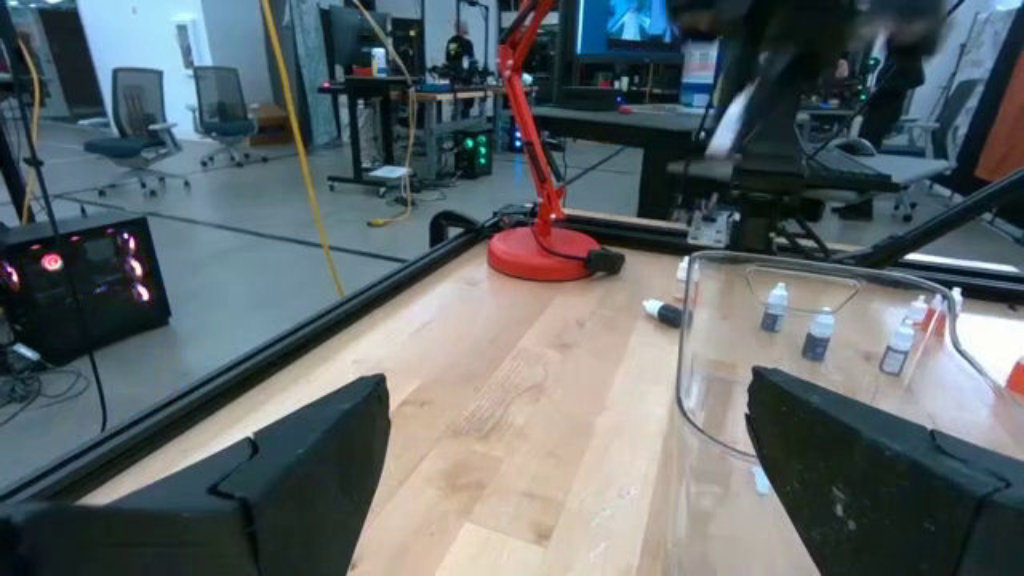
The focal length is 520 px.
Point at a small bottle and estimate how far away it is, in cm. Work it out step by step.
Position in the image: (823, 325)
Opposite edges: (810, 360), (828, 309)
Span in pixels = sqrt((828 - 810)^2 + (360 - 309)^2) = 54 px
True span ≈ 4.9 cm
Distance = focal length * true span / span in pixels = 520 * 4.9 / 54 = 47.2 cm
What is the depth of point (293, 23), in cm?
451.7
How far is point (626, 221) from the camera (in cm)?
79.5
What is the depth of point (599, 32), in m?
1.155
